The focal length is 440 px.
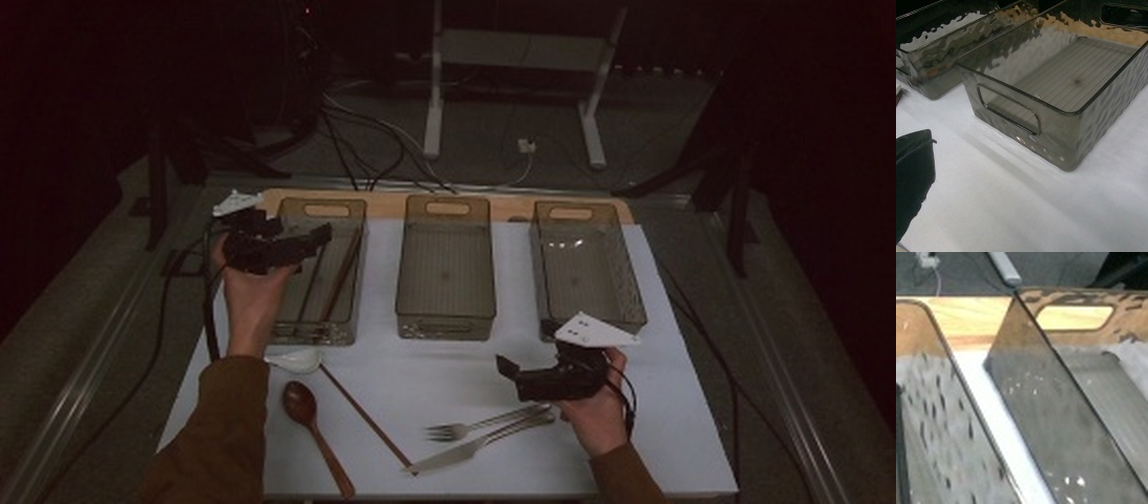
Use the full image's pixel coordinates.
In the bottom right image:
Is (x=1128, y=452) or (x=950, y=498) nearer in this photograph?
(x=950, y=498)

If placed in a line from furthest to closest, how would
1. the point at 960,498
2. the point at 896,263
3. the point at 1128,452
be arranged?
1. the point at 896,263
2. the point at 1128,452
3. the point at 960,498

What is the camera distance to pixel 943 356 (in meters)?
0.255

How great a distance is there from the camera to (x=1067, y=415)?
28.4 centimetres

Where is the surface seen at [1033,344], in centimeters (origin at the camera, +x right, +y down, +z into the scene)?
(0.7, -2.3, 30.8)

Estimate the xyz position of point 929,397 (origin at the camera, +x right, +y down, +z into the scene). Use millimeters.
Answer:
(-59, 12, 276)

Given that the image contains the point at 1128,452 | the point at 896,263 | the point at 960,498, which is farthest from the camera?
the point at 896,263

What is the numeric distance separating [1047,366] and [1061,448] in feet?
0.176

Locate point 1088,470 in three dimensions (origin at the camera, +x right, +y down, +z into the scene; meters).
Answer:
(0.038, 0.055, 0.272)

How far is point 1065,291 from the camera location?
350 millimetres

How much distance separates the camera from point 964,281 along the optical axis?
61.55 inches

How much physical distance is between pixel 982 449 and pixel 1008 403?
0.380 feet

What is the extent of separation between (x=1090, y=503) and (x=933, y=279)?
1343mm

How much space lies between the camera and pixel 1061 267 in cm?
188.6

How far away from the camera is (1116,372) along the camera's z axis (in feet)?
1.421

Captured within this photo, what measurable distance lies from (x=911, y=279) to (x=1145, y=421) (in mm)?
1217

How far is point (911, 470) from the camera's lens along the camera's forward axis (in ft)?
0.901

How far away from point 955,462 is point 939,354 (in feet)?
0.209

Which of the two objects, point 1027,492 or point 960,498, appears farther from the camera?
point 1027,492

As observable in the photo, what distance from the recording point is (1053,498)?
30.5cm

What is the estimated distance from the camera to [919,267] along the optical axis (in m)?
1.502

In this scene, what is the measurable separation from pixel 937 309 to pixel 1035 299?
127 millimetres
